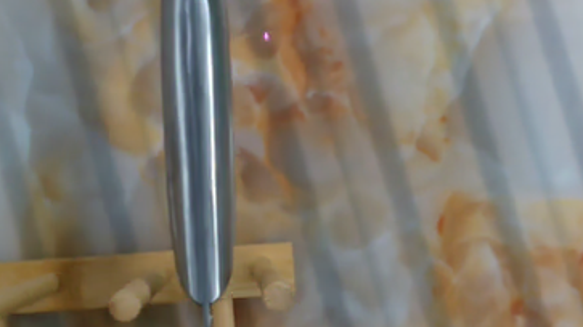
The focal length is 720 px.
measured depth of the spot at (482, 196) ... 323 millimetres.
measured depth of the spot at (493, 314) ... 319 millimetres.
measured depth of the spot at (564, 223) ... 325 millimetres.
